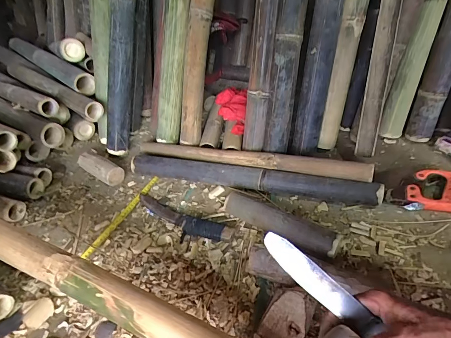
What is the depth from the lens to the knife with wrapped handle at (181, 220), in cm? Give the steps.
Opposite edges: (140, 201), (232, 237)
Actual size across the line of sight ≈ 24.1 cm
Size in the image = √((232 − 140)² + (237 − 201)²) = 99 px
Focal length ≈ 320 px
Depth = focal length × actual size ÷ size in the image = 320 × 24.1 ÷ 99 = 77.9 cm
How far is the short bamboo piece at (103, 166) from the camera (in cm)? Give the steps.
Opposite edges: (80, 155), (122, 182)
Actual size across the line of sight ≈ 14.9 cm
Size in the image = √((122 − 80)² + (182 − 155)²) = 50 px
Depth = focal length × actual size ÷ size in the image = 320 × 14.9 ÷ 50 = 95.4 cm
